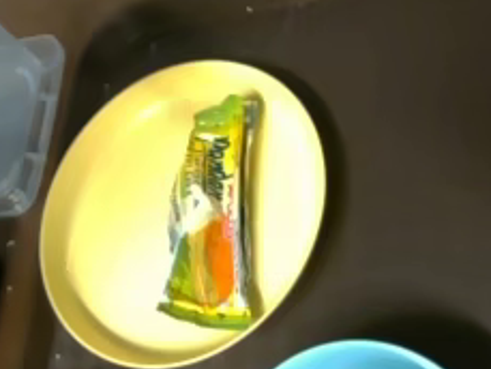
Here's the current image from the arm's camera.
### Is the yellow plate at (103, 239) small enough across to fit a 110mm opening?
no

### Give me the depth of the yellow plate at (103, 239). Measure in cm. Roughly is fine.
43cm

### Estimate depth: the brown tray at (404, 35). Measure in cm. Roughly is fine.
38cm

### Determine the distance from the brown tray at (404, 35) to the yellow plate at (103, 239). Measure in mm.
211mm

